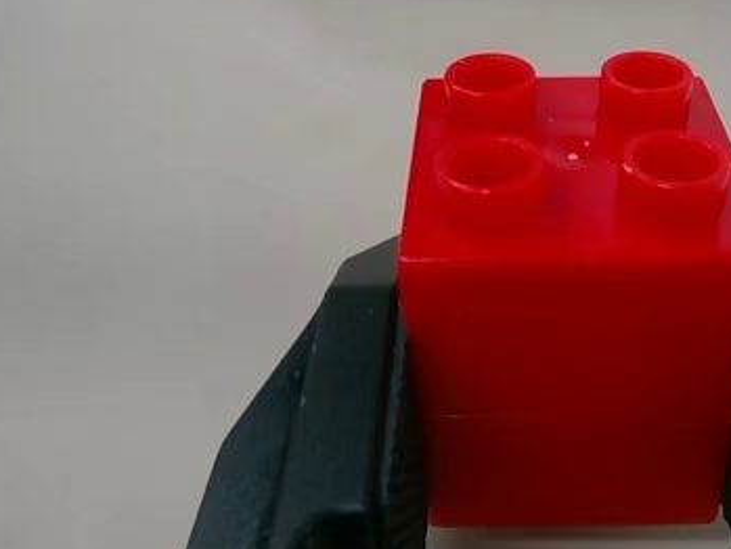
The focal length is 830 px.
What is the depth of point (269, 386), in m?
0.066
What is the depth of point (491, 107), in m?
0.079
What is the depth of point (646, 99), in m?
0.079
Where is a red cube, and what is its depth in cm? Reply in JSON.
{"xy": [585, 277], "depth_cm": 6.7}
